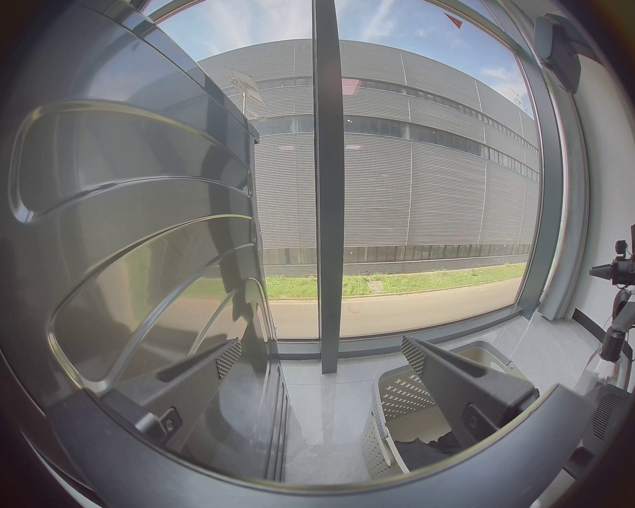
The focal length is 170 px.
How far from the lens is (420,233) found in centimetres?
73.9

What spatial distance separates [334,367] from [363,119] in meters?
0.998

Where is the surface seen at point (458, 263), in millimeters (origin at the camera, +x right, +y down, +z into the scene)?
(791, 51, 792)

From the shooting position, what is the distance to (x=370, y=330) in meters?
0.843

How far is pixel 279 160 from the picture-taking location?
0.568 metres

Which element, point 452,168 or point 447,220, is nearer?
point 452,168

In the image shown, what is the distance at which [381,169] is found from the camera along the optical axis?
0.647 meters

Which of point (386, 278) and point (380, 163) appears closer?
point (380, 163)

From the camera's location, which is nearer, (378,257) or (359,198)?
(359,198)

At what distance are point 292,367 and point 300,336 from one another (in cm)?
16.7

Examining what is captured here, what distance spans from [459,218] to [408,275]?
40.0 cm

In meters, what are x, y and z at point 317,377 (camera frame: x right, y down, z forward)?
(0.004, 0.508, 0.617)

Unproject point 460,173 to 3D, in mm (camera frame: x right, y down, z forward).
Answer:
(681, -383, 619)

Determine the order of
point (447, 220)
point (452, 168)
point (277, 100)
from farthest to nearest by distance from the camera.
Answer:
point (447, 220) > point (452, 168) > point (277, 100)

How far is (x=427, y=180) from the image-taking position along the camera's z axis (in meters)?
0.652

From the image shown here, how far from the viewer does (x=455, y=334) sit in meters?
0.743

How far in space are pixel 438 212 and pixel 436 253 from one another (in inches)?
8.70

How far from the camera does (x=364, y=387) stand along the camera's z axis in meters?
0.556

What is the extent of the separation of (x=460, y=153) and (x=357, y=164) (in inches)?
20.53

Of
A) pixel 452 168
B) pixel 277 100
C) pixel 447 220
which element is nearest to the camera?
pixel 277 100

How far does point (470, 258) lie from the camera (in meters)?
0.776

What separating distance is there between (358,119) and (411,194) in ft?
1.285

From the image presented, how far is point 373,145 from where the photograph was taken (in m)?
0.617
